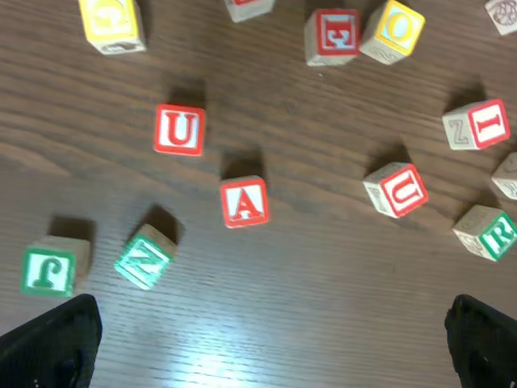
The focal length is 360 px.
Versus the block at (394, 27), is the cube at (487, 233) further right or further left in the image?
A. right
B. left
Answer: A
For the gripper to back away from the block at (394, 27), is the correct image-space direction up or down?
A. up
B. down
Answer: B
Does forward motion of 100 mm put the gripper's fingertips on the near side of the point level with the cube at (487, 233)?
A. No
B. Yes
Answer: B
Would 100 mm of travel straight ahead put the fingertips short of the block at (394, 27)?
A. Yes
B. No
Answer: A
